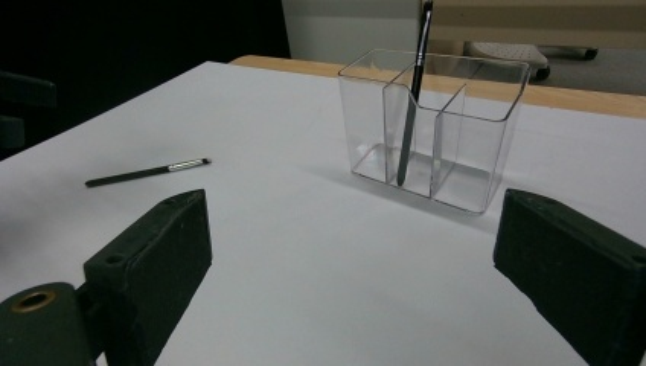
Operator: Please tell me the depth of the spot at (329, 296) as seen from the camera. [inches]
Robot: 8.9 inches.
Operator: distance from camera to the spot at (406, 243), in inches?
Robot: 9.8 inches.
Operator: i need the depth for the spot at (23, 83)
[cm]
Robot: 30.8 centimetres.
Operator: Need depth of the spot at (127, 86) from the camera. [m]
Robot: 1.314 metres.
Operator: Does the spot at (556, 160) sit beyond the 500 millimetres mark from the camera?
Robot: No.
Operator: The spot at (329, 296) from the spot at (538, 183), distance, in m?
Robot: 0.199 metres.
